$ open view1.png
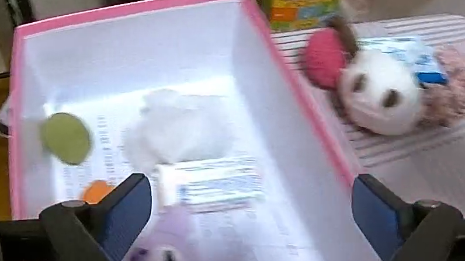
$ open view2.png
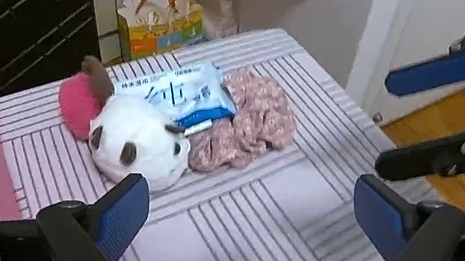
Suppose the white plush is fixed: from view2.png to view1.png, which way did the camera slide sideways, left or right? left
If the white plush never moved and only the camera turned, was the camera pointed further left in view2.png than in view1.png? no
